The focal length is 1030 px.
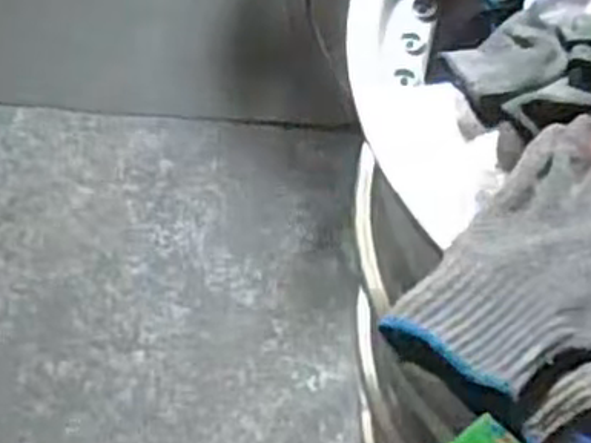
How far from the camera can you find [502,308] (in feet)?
1.732

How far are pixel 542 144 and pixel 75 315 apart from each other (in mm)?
998

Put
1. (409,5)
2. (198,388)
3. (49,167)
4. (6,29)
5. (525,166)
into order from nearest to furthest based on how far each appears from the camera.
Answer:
1. (525,166)
2. (409,5)
3. (198,388)
4. (49,167)
5. (6,29)

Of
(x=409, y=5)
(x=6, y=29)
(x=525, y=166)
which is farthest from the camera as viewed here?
(x=6, y=29)

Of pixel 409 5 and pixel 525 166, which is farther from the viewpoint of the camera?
pixel 409 5

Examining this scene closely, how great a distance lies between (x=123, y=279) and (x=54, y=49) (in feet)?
1.551

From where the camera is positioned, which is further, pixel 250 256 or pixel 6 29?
pixel 6 29

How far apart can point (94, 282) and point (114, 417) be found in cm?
20.1

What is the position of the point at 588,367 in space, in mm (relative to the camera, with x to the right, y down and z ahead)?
(151, 75, 522)

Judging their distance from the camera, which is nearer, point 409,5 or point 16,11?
point 409,5

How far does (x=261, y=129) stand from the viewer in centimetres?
162.3

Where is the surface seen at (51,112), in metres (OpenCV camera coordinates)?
(-0.381, -0.172, 1.641)

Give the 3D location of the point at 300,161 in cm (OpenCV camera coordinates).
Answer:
(0.7, -9.1, 156.7)

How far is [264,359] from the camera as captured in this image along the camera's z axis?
1.429m

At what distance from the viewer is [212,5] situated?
171.7cm

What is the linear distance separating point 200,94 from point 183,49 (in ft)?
0.294

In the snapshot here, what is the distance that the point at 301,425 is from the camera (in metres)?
1.382

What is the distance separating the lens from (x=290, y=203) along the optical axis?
1529 mm

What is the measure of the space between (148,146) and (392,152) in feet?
3.446

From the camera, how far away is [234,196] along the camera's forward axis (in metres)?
1.551

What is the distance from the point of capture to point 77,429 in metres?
1.402

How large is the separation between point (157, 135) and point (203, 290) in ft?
0.975

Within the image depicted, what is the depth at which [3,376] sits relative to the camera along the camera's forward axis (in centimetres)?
143.7
